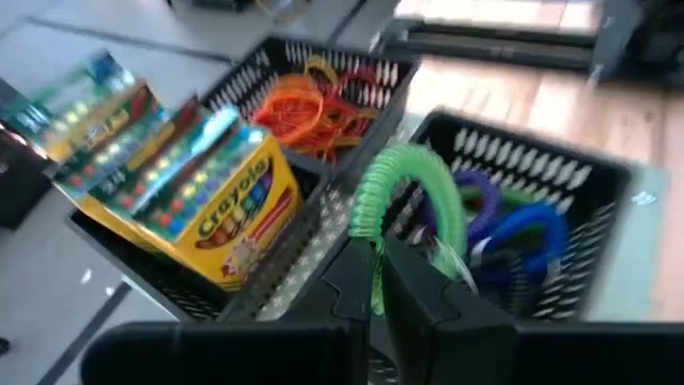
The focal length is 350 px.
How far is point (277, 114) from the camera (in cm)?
31.2
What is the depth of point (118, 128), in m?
0.201
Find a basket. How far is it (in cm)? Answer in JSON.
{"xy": [279, 57], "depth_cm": 32.4}
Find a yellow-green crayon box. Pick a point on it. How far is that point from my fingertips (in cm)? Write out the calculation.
Where the fingertips would meet: pixel (376, 256), depth ≈ 11.0 cm
Yellow-green crayon box: pixel (215, 226), depth ≈ 17.2 cm
Ahead = object depth − fingertip depth = 17.2 − 11.0 = 6.2 cm
Right of the fingertips ≈ -7.5 cm
Down from the fingertips ≈ -0.4 cm
Straight-line distance = √(ahead² + right² + down²) = √(6.2² + (-7.5)² + (-0.4)²) = 9.7 cm
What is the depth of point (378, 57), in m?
0.276
